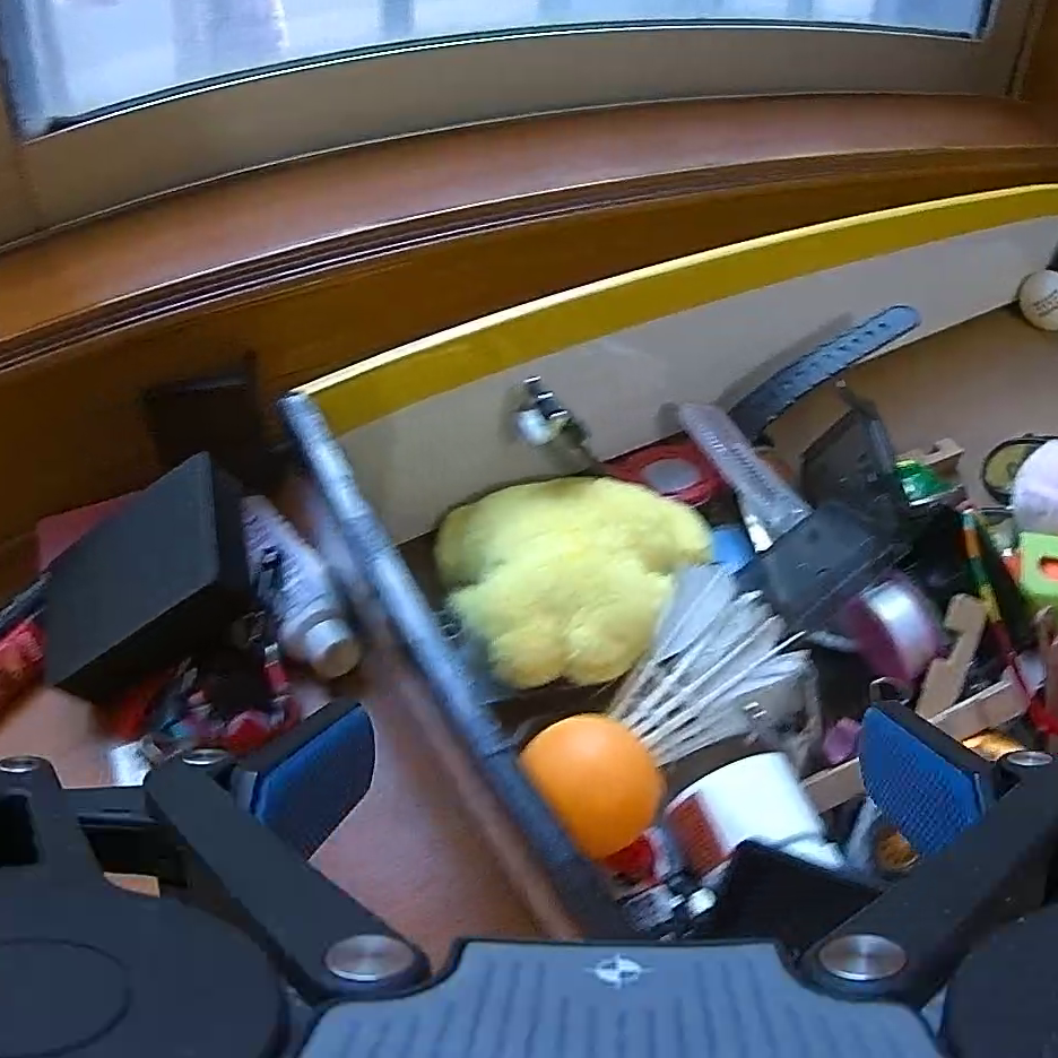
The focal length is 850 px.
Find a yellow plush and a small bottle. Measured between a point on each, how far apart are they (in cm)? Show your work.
Yellow plush: at (556, 571), depth ~ 26.6 cm
Small bottle: at (312, 627), depth ~ 28.5 cm
Offset in the image plane ~ 9.2 cm
Depth offset = 28.5 - 26.6 = 1.9 cm
Straight-line distance = sqrt(offset in the image plane**2 + depth offset**2) = sqrt(9.2**2 + 1.9**2) = 9.4 cm
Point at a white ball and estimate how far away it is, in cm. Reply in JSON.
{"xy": [1047, 295], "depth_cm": 48.8}
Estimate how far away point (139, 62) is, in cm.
33.8
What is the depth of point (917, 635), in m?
0.268
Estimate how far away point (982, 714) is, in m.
0.248
